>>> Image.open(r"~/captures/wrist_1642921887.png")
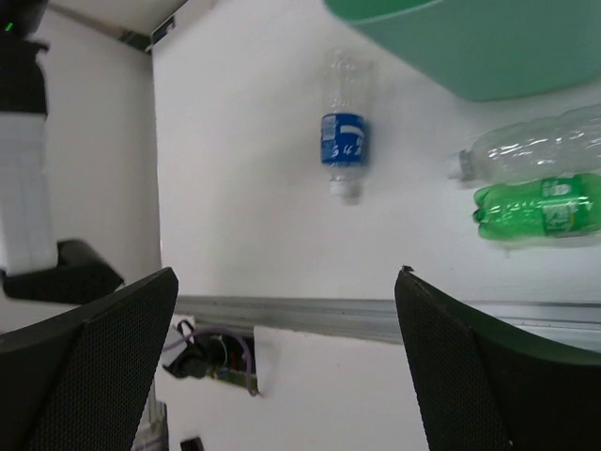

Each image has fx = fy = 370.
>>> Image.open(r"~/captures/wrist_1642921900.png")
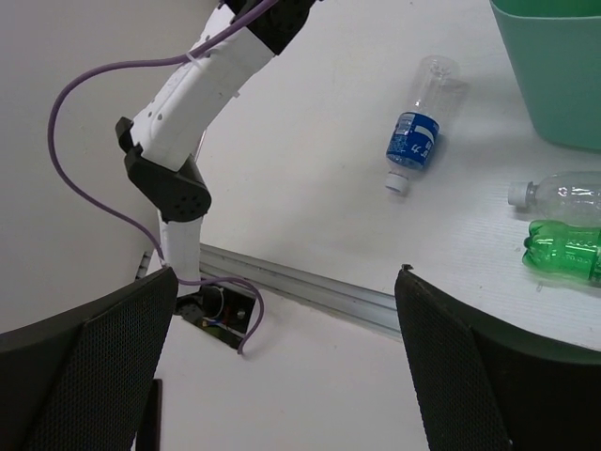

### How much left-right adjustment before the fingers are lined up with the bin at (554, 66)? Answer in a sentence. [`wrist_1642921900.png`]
Measured sideways from the fingers, the position of the bin at (554, 66) is 23.3 cm to the right.

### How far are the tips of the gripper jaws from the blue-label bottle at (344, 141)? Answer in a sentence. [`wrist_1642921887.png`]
Measured at the fingertips, my distance to the blue-label bottle at (344, 141) is 39.7 cm.

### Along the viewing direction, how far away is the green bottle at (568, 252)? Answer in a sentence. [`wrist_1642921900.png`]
Relative to the camera, the green bottle at (568, 252) sits at a depth of 40.0 cm.

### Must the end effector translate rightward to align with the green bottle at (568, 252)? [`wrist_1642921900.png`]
yes

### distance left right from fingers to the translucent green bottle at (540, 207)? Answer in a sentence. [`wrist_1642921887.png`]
Relative to the jaws, the side-to-side position of the translucent green bottle at (540, 207) is 23.9 cm to the right.

